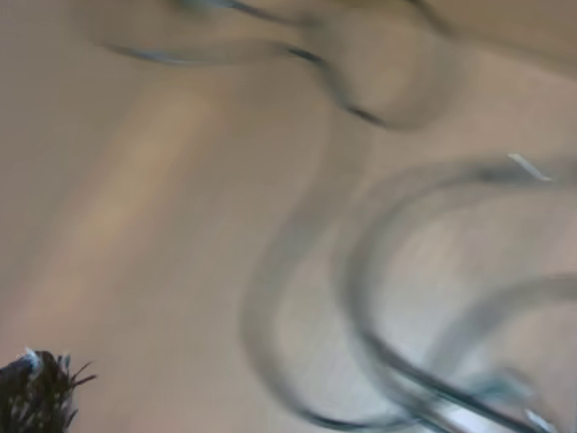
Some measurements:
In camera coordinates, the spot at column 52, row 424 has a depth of 9.3 cm.
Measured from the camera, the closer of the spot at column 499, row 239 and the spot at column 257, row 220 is the spot at column 499, row 239.
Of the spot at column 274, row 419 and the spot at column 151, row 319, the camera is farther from the spot at column 151, row 319.
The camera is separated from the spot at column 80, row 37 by 43.1 cm.
